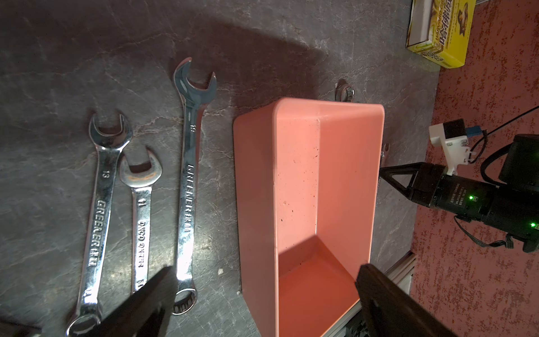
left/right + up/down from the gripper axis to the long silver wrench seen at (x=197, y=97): 6.5 cm left, 6.2 cm up
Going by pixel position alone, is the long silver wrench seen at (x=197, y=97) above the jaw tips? yes
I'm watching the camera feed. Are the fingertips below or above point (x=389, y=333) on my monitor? above
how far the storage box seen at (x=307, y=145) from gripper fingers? 19.5 cm
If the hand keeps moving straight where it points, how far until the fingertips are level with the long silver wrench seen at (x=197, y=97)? 12.3 cm
